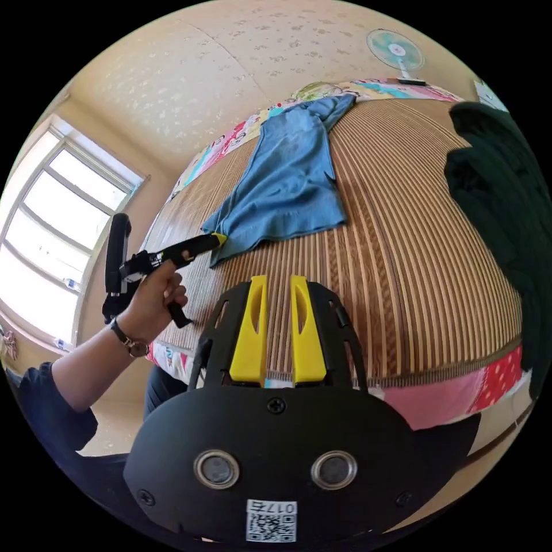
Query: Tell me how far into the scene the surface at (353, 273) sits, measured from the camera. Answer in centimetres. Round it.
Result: Roughly 15 cm
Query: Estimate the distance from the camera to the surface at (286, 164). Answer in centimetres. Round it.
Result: Roughly 28 cm
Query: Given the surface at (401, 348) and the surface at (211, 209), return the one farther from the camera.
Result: The surface at (211, 209)
